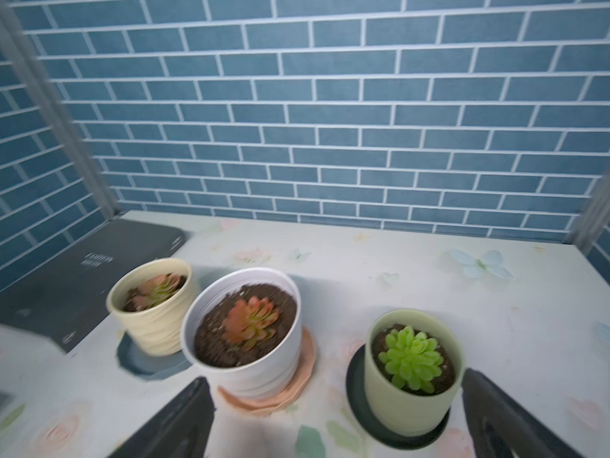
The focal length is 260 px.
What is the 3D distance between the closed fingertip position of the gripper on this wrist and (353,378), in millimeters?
286

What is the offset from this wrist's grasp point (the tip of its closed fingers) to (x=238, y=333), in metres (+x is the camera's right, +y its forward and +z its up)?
(-0.084, 0.208, -0.059)

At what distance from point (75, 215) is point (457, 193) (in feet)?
3.22

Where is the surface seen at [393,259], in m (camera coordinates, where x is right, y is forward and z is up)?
(0.194, 0.538, -0.062)

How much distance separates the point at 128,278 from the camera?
41.4 centimetres

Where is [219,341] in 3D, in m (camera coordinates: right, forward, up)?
(-0.096, 0.301, -0.121)

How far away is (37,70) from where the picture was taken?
0.67m

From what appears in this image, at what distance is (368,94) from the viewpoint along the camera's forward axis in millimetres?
497

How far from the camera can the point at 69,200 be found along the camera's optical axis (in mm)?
747

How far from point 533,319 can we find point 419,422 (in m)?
0.31

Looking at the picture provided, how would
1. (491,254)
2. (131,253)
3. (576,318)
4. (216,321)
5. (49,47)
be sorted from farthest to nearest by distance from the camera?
(49,47), (131,253), (491,254), (576,318), (216,321)

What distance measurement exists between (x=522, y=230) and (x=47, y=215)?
114.9 centimetres

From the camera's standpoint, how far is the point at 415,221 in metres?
0.61

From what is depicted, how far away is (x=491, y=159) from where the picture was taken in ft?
1.59

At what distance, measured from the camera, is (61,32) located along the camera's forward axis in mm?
615

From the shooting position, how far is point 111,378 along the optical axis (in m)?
0.39

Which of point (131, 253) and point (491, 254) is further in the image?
point (131, 253)

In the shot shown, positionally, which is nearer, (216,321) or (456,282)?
(216,321)

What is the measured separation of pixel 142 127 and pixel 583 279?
1033 millimetres

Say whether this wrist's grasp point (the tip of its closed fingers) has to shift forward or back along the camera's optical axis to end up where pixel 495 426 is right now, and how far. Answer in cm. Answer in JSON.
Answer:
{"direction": "back", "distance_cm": 2.0}

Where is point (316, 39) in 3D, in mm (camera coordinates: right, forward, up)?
(24, 487, 326)

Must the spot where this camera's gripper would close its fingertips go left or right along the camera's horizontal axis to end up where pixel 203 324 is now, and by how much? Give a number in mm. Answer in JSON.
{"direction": "left", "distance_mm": 133}

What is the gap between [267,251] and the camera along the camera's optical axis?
61.3cm

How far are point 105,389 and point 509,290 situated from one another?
67.4 cm

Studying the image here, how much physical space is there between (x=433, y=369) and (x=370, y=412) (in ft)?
0.34

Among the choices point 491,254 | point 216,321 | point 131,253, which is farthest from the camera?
point 131,253

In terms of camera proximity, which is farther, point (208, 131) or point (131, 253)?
point (208, 131)
